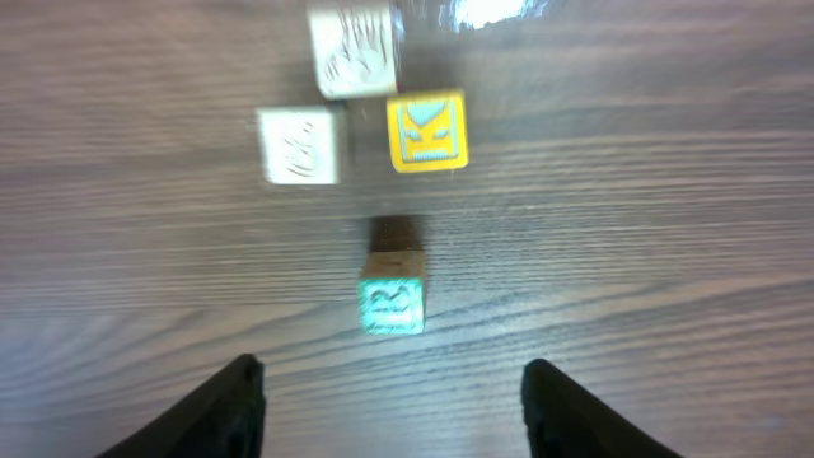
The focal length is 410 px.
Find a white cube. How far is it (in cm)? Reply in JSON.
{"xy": [300, 129], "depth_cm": 16.9}
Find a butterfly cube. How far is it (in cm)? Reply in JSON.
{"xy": [391, 281], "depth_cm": 18.7}
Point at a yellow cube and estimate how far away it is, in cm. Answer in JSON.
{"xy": [425, 115], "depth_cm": 16.3}
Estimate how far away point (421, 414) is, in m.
0.254
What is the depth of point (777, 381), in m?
0.226
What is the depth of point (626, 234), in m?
0.205
